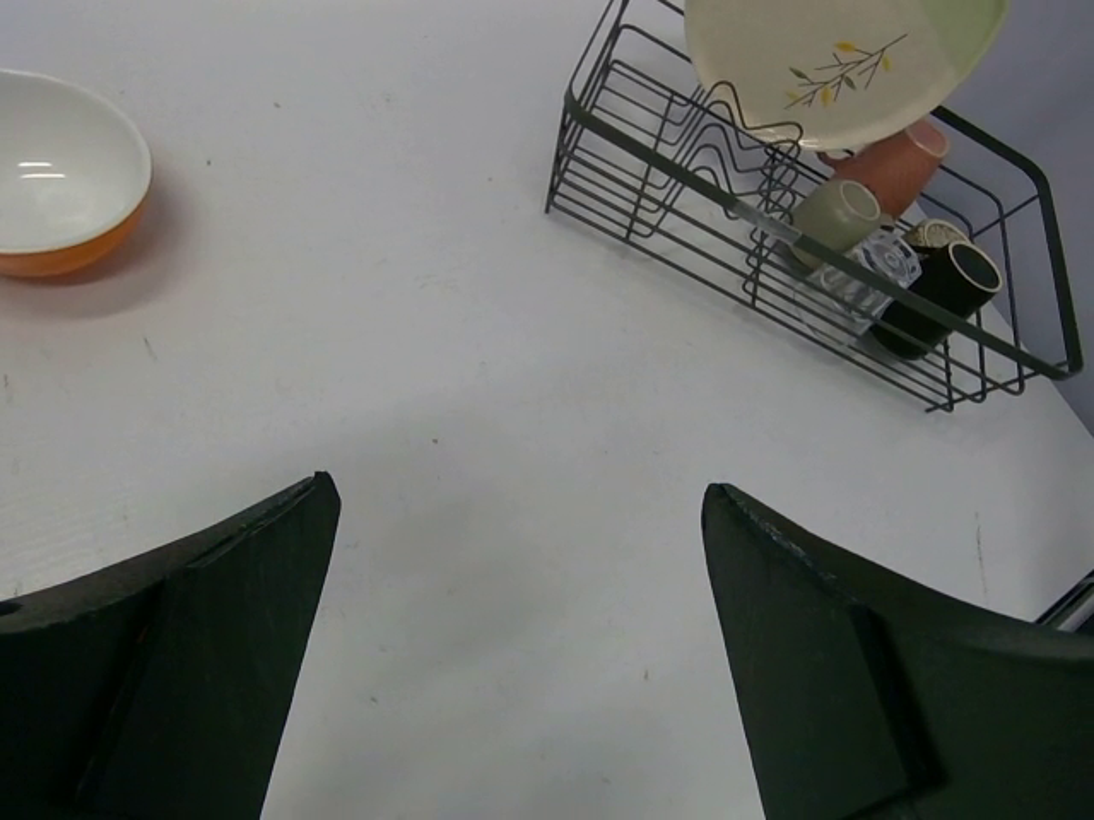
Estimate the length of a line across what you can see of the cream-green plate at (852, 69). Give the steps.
Real size ≈ 18.2 cm
Opposite edges: (699, 75), (966, 75)
Size in the image = 966 - 699 = 267 px
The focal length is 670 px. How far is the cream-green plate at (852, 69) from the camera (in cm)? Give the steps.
Distance = focal length * real size / size in the image = 670 * 18.2 / 267 = 45.7 cm
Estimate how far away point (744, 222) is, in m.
0.58
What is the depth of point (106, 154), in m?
0.36
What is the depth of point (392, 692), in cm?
32.5
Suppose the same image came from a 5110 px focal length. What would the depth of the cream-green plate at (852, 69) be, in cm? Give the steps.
Distance = focal length * real size / size in the image = 5110 * 18.2 / 267 = 348.3 cm
